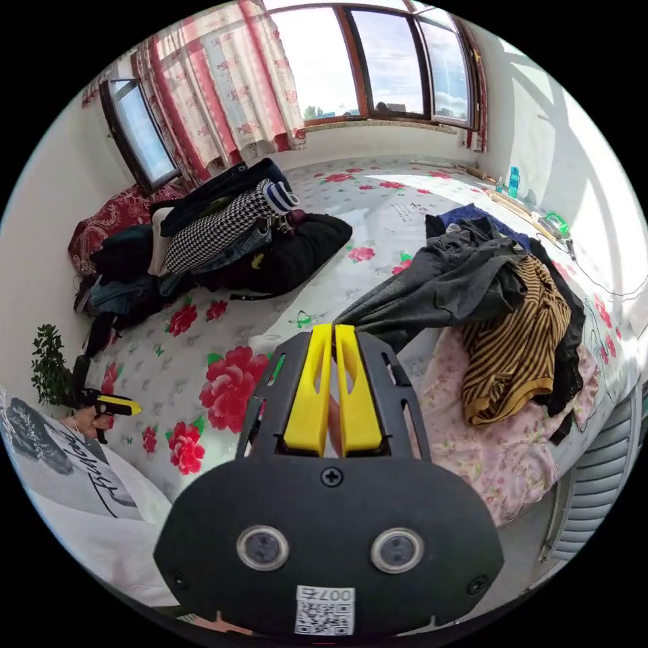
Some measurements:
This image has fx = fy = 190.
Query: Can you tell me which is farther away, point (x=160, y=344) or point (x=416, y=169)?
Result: point (x=416, y=169)
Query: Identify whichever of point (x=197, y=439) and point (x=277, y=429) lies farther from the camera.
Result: point (x=197, y=439)
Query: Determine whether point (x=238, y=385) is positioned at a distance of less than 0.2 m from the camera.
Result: no
